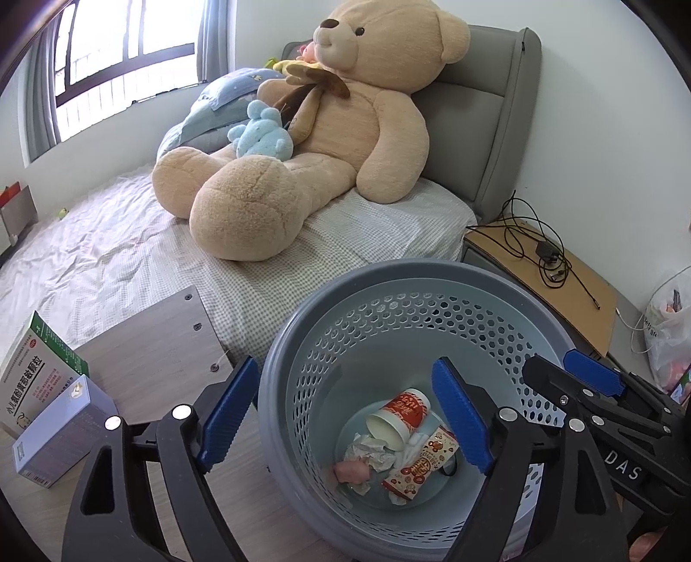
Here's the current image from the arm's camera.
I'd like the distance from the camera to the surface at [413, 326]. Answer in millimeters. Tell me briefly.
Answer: Roughly 300 millimetres from the viewpoint.
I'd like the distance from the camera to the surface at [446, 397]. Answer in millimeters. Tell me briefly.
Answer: Roughly 97 millimetres from the viewpoint.
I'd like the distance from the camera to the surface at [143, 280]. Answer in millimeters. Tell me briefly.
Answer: Roughly 404 millimetres from the viewpoint.
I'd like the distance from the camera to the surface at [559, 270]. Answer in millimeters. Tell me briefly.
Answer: Roughly 552 millimetres from the viewpoint.
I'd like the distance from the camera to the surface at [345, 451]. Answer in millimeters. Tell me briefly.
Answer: Roughly 326 millimetres from the viewpoint.
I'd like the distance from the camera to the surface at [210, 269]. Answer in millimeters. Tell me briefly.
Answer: Roughly 437 millimetres from the viewpoint.
